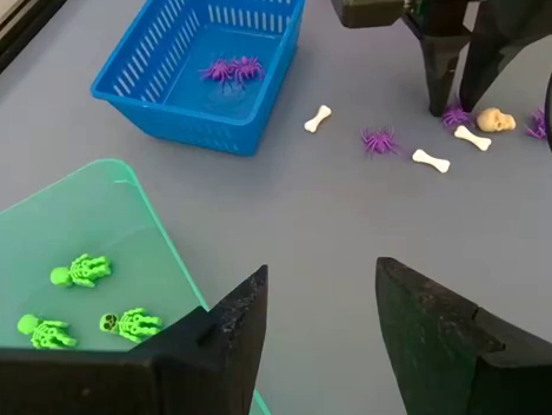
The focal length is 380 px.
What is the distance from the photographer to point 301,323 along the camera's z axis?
22.4 centimetres

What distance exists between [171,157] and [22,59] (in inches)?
7.38

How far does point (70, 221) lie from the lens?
22.6cm

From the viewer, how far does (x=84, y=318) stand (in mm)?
233

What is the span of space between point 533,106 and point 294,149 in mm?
181

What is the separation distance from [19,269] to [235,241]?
0.13 metres

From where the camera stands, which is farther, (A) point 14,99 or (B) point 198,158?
(A) point 14,99

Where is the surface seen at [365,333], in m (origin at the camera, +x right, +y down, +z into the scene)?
(0.052, 0.073, 0.219)

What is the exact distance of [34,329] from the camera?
0.728 ft

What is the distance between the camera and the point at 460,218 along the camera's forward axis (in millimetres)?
246

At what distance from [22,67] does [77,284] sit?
22.0 cm

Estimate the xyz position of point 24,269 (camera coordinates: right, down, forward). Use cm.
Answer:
(-15.5, 3.8, 23.2)

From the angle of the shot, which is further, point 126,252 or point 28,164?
point 28,164

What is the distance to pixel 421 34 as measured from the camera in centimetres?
22.5

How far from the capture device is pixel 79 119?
0.31m

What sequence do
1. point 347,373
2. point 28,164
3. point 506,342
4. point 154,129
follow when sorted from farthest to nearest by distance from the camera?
point 28,164 > point 154,129 > point 347,373 > point 506,342

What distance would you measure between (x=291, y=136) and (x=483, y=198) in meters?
0.14

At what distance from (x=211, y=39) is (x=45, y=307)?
0.24m

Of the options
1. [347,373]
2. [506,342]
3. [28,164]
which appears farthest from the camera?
[28,164]

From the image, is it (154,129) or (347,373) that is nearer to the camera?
(347,373)

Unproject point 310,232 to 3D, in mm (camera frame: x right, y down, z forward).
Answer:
(22, 17, 249)

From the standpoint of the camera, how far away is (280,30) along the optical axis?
323 millimetres

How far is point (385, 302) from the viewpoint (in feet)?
0.31
